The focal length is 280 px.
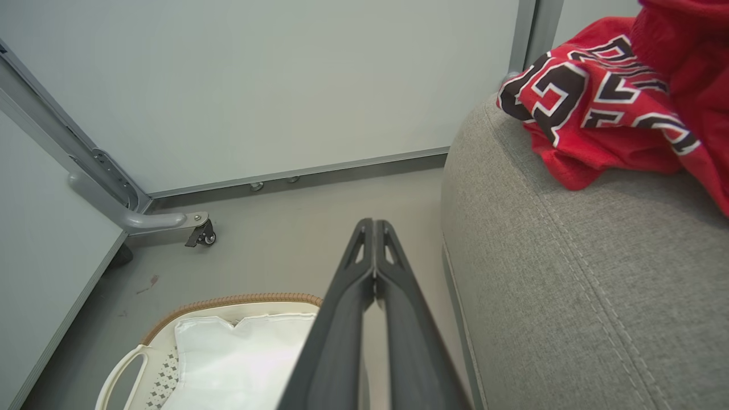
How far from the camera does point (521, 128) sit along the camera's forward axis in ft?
0.86

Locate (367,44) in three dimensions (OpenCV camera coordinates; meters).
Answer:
(0.006, -0.296, 0.512)

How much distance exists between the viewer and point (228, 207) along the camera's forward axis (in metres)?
0.78

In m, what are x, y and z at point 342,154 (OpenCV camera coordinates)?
(-0.054, -0.122, 0.685)

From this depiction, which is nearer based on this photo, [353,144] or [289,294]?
[289,294]

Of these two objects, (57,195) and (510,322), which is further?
(57,195)

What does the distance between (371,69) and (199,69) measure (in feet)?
1.10

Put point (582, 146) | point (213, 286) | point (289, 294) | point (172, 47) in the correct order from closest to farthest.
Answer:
point (582, 146)
point (289, 294)
point (172, 47)
point (213, 286)

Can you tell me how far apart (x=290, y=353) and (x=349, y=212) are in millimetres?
342

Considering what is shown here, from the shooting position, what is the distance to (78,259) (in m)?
0.54

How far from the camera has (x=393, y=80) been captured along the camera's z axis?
1.841 feet

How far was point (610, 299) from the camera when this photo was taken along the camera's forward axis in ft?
0.51

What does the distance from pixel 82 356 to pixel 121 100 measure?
53.6cm

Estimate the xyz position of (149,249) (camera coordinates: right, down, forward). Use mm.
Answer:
(-565, 120, 717)

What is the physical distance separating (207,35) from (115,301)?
24.31 inches

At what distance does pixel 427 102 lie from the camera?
59.7 cm

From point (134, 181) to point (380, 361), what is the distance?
0.76m

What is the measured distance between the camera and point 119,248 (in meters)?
0.63

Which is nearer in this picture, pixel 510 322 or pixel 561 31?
pixel 510 322

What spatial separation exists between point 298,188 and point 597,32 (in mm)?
683

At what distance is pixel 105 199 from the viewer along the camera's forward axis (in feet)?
1.95

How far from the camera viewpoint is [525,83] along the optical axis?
203 millimetres

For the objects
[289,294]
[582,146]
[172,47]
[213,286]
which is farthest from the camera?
[213,286]
